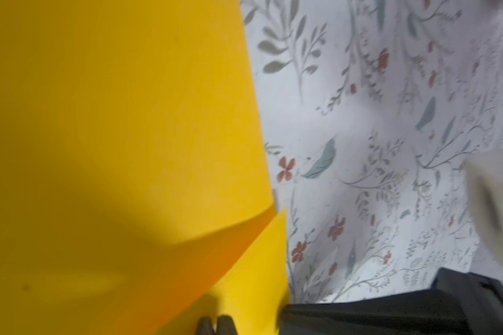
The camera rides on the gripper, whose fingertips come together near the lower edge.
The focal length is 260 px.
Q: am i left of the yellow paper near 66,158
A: no
